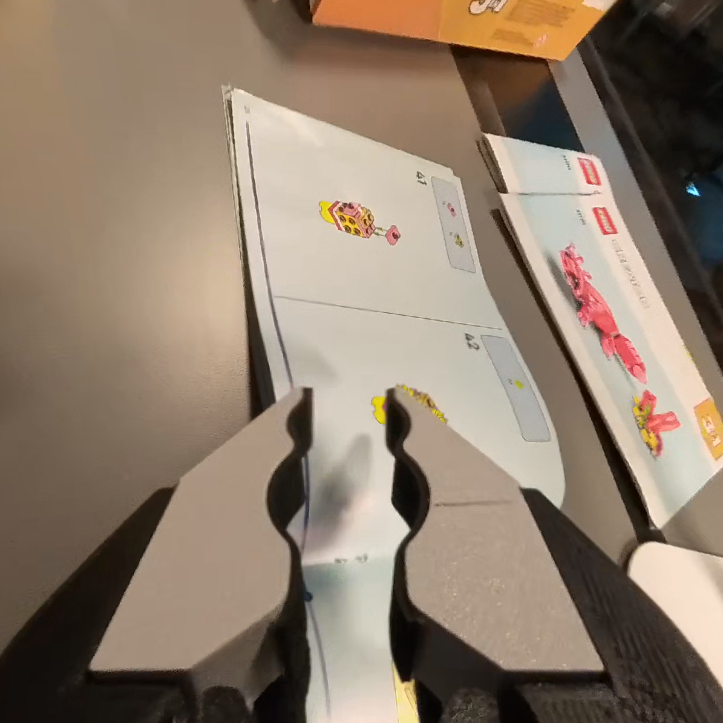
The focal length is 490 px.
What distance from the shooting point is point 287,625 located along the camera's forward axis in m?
0.07

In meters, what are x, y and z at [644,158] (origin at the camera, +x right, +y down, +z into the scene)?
(1.403, -0.965, 2.653)

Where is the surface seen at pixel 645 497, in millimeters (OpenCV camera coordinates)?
(145, 72, 243)

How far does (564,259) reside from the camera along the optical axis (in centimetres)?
30.1

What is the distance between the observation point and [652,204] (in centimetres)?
247.2

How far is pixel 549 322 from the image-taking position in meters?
0.27

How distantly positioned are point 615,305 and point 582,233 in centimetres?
5.0

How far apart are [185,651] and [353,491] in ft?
0.34

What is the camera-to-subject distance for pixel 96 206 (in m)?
0.17

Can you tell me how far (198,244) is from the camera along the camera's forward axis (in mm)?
179

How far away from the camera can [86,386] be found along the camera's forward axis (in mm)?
137

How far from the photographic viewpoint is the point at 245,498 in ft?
0.29

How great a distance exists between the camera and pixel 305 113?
0.24 metres

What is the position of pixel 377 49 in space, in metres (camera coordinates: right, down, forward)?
(0.008, -0.164, 0.296)
